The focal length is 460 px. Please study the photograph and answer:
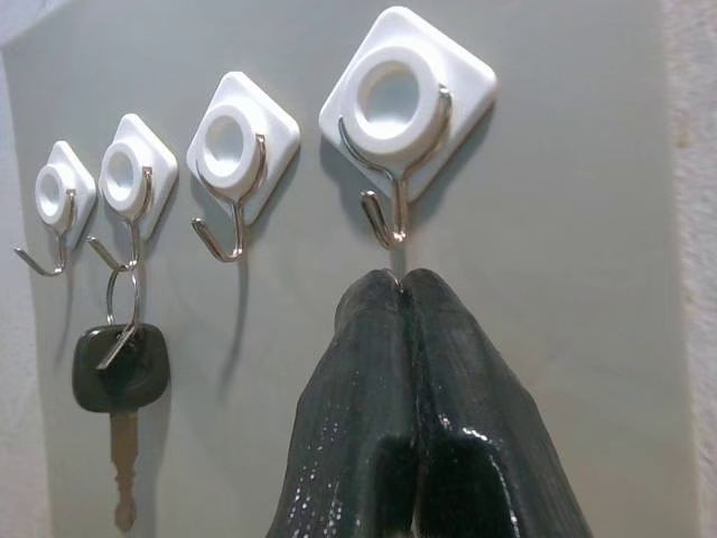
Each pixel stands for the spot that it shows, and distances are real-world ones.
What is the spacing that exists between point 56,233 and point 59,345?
0.06 m

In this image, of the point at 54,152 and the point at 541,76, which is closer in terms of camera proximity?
the point at 541,76

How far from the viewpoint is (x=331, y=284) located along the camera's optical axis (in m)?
0.14

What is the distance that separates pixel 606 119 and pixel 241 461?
0.16 m

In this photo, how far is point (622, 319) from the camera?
97 millimetres

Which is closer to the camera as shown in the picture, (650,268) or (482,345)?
(482,345)

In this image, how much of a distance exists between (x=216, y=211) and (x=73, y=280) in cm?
11.0

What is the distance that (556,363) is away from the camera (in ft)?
0.34

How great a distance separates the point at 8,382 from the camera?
0.27 m

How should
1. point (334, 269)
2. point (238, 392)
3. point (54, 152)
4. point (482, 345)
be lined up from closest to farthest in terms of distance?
1. point (482, 345)
2. point (334, 269)
3. point (238, 392)
4. point (54, 152)

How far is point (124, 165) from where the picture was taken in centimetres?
18.1

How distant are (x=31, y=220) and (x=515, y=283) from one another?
25.0cm

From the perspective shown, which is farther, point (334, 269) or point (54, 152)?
point (54, 152)

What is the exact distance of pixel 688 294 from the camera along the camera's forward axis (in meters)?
0.09

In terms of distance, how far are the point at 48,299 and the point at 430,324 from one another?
23.8cm

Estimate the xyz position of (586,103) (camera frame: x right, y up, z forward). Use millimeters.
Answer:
(49, 34, 97)

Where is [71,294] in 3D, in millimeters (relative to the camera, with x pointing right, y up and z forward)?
(-142, -15, 223)

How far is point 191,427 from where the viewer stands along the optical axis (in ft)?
0.59

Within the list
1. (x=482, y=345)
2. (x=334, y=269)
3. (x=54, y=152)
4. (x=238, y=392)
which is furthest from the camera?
(x=54, y=152)

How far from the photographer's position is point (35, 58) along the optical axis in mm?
225

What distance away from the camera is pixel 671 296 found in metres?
0.09

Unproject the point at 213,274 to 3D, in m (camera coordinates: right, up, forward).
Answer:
(-0.053, -0.004, 0.166)
